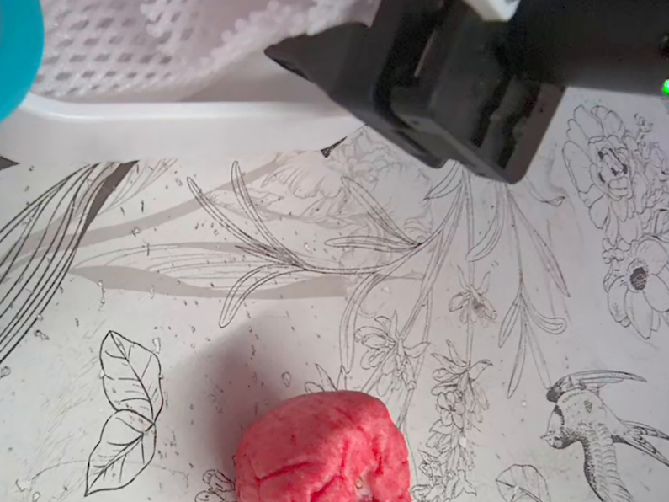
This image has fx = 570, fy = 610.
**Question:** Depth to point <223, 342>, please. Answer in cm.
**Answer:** Roughly 26.6 cm.

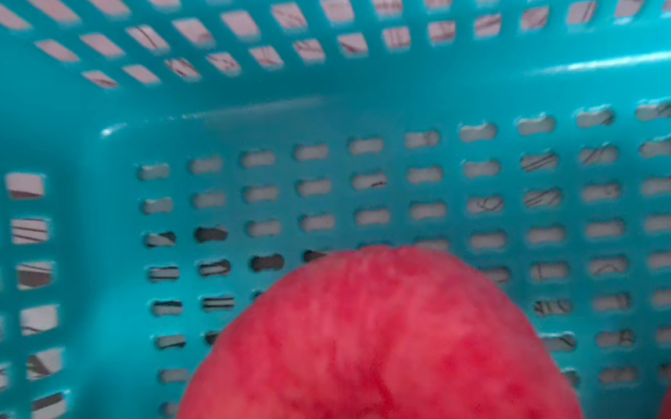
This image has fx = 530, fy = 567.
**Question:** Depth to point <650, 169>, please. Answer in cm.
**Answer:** Roughly 12.2 cm.

